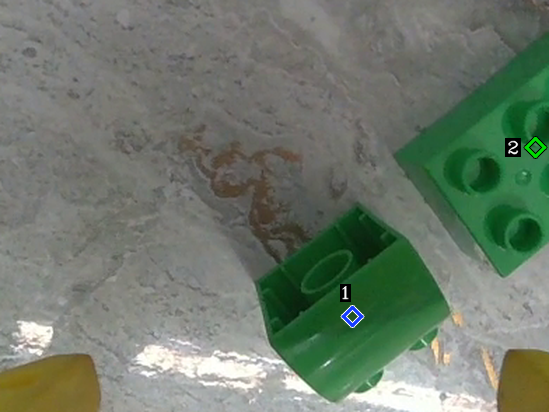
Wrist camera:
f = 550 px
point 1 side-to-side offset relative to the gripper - 1 cm right
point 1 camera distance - 10 cm
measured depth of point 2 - 11 cm
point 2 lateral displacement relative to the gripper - 5 cm right
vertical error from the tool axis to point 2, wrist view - 3 cm up
